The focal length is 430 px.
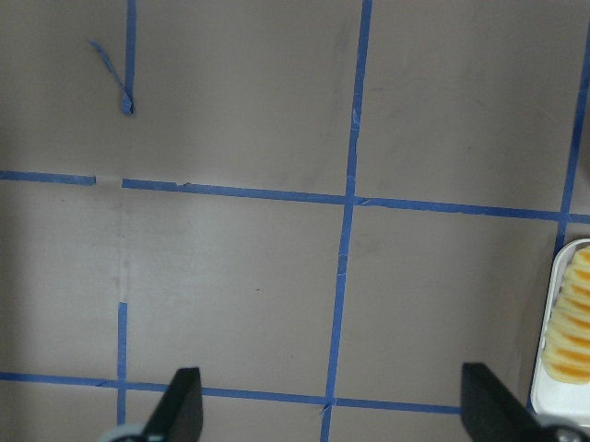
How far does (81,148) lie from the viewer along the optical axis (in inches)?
18.22

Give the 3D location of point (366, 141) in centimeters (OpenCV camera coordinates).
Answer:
(7.5, -8.6, 46.0)

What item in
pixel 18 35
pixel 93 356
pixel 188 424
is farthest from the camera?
pixel 93 356

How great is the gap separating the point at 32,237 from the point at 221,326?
0.233 m

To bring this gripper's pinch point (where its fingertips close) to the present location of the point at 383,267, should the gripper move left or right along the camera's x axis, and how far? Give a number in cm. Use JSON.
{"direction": "right", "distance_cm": 8.6}

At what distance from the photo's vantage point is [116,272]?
483 mm

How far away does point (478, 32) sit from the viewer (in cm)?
44.3

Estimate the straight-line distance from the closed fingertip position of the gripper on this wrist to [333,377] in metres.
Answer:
0.364

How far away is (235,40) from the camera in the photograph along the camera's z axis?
0.446 m

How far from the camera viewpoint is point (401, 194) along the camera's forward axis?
18.44 inches

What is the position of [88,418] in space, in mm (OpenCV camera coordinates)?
(-250, 237, 512)

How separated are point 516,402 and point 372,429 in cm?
44.1

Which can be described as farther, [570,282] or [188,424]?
[570,282]

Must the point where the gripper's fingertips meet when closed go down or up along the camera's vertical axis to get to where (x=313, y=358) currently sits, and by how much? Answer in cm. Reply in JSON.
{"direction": "down", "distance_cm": 10.2}

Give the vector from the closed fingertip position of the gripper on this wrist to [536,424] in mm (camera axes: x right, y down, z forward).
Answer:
(51, -4, -49)

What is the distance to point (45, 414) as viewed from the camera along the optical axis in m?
0.511

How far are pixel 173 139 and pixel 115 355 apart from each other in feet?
0.854

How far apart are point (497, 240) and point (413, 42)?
0.233 metres

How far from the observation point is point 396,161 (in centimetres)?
46.3

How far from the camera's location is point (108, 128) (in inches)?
18.09

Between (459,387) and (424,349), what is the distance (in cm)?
6.4

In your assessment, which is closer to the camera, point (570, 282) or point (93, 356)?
point (570, 282)

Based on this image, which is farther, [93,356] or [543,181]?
[93,356]

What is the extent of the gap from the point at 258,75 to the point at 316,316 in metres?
0.272

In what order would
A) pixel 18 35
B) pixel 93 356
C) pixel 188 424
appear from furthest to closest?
1. pixel 93 356
2. pixel 18 35
3. pixel 188 424

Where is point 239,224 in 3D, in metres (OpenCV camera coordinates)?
(-0.064, 0.004, 0.474)

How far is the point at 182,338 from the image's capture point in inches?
19.47
